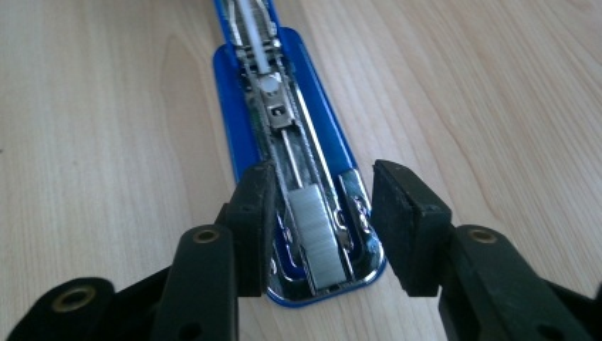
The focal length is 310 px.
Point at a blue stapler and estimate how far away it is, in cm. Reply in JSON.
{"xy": [283, 130], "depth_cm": 13.2}
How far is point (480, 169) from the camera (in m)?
0.149
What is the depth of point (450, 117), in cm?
15.6
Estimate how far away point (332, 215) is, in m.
0.121
